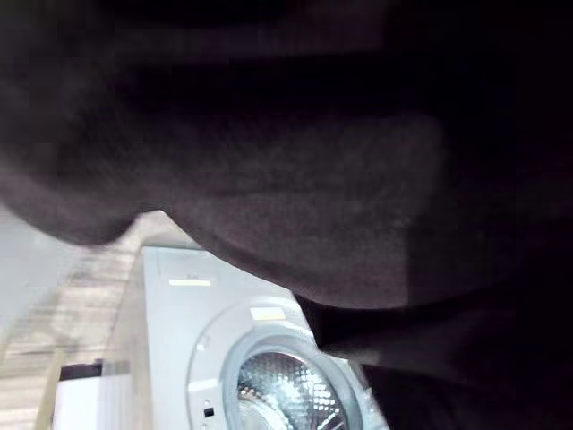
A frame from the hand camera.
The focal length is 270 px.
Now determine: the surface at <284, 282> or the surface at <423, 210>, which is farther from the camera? the surface at <284, 282>
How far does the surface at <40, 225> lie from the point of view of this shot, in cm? 9 cm
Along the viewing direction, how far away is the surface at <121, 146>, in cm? 7 cm
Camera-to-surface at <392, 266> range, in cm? 7 cm
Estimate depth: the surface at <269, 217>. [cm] 7 cm
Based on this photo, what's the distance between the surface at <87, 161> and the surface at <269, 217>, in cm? 5 cm
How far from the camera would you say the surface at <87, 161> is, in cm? 7 cm
